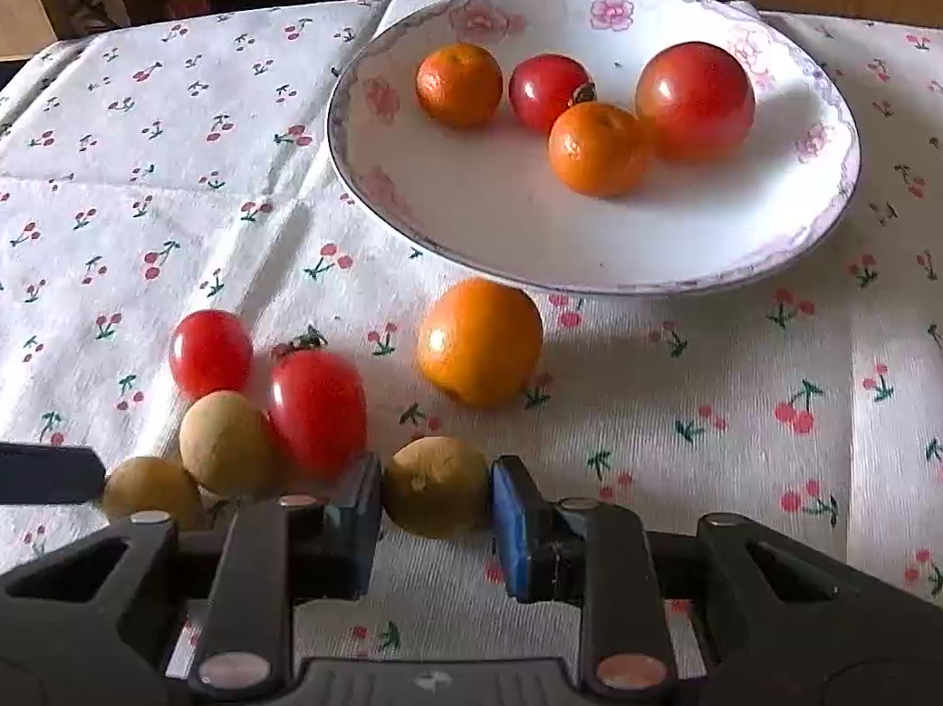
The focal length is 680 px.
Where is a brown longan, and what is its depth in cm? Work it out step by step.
Position in the image: (433, 485)
Edges: (435, 436), (435, 539)
Span in the image = 539 - 436 = 103 px
Real span: about 2.1 cm
Distance = focal length * real span / span in the image = 680 * 2.1 / 103 = 13.9 cm
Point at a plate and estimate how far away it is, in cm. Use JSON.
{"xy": [825, 221], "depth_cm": 16.3}
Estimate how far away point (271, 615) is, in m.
0.066
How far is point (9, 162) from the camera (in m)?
0.296
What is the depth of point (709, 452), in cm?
16.7
